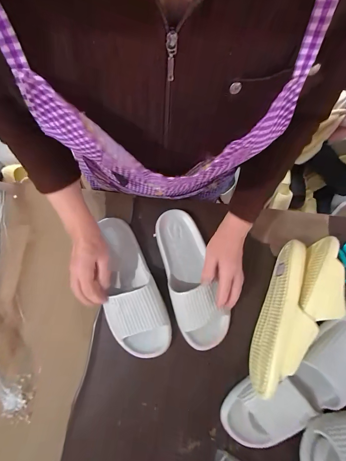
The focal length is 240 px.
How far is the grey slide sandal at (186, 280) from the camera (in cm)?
45.4
